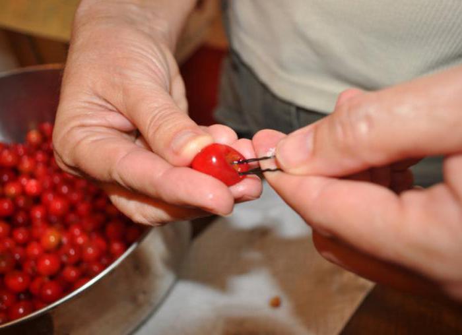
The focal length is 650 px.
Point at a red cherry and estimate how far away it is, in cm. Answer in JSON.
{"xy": [220, 163], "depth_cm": 25.6}
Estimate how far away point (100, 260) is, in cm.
37.9
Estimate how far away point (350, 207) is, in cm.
22.3
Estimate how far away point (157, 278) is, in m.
0.353
